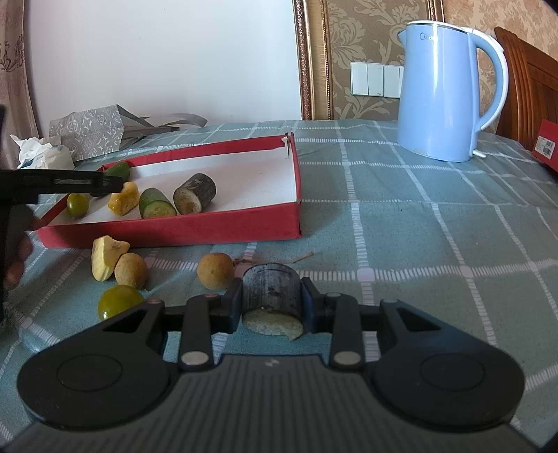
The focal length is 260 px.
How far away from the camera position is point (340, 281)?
177 millimetres

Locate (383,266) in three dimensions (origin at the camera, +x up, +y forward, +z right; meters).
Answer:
(-0.035, 0.183, 0.085)

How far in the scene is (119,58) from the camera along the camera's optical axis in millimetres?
676

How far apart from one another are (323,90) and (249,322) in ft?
2.072

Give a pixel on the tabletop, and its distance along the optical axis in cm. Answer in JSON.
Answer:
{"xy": [401, 222], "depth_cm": 22.4}

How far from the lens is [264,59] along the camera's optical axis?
0.657 metres

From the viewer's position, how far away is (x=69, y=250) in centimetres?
23.1

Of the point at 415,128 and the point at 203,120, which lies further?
the point at 203,120

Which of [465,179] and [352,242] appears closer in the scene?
[352,242]

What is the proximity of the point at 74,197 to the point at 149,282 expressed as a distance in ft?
0.664

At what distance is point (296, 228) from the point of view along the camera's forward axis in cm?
20.8

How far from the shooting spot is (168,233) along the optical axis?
0.692 feet

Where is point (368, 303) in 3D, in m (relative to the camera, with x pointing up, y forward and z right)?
(-0.055, 0.156, 0.064)

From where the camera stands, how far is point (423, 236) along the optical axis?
0.204m

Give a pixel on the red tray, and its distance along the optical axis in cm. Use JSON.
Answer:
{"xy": [209, 226], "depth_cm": 20.6}

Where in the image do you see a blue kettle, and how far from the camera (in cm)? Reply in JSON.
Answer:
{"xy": [450, 94], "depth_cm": 30.0}

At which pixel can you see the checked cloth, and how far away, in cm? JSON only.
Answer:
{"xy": [418, 215], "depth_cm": 23.0}

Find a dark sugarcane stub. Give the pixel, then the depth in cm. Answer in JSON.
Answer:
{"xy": [271, 289], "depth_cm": 12.2}

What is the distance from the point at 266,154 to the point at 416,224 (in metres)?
0.224

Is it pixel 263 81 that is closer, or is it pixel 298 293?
pixel 298 293

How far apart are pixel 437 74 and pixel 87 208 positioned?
0.555 m

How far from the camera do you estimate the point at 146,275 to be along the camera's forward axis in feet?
0.589
